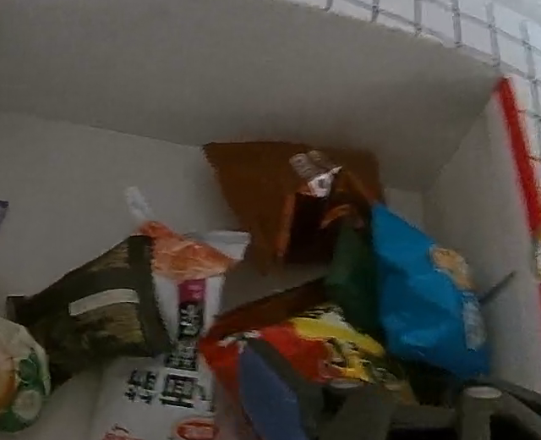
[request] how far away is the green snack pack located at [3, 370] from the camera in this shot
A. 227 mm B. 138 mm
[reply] A.
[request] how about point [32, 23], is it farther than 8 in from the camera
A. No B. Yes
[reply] B.
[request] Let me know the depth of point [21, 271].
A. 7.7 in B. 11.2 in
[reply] B.
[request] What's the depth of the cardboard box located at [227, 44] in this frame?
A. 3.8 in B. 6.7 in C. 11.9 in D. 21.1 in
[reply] C.
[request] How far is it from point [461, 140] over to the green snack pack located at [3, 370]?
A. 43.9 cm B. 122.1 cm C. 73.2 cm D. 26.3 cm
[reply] D.
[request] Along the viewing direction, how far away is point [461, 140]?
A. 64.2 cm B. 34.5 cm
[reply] B.
